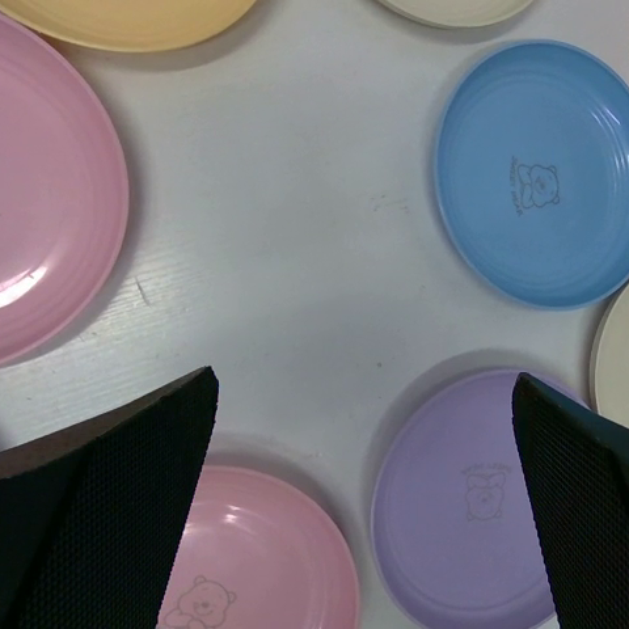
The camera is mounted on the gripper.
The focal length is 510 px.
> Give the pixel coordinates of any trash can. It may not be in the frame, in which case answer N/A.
N/A
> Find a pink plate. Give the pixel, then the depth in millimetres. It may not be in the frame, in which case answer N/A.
(x=30, y=210), 292 millimeters
